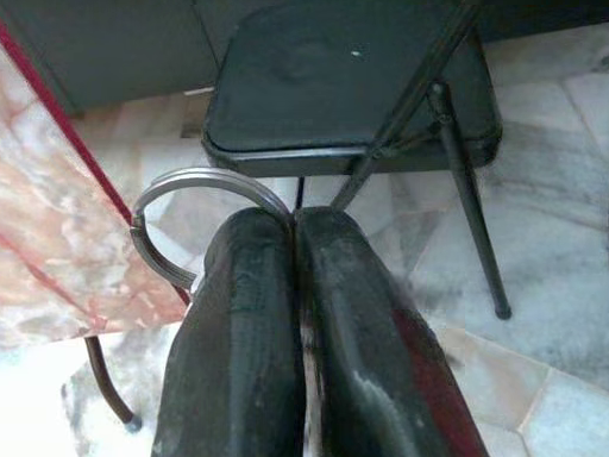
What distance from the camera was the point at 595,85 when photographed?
1055 mm

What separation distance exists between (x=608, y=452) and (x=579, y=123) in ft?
2.083

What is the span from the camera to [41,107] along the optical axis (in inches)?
15.72

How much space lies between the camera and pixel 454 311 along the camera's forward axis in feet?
2.765

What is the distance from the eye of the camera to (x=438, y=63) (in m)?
0.448

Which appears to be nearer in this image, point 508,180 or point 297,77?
point 297,77

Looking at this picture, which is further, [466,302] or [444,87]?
[466,302]

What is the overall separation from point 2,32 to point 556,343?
2.730 feet

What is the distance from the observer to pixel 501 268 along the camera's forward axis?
866 mm

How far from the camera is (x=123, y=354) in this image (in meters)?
0.931

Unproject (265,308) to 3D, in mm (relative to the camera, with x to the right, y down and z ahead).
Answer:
(-5, 10, 62)

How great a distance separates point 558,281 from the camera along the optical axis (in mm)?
837

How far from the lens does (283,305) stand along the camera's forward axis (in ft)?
0.209

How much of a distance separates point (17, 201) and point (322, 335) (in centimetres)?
51.4

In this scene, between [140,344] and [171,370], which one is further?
[140,344]

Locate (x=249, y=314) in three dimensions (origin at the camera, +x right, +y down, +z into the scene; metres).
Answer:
(-0.007, 0.011, 0.060)

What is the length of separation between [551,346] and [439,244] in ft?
0.819

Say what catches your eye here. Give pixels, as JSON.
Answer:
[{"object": "silver key ring", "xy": [194, 199]}]
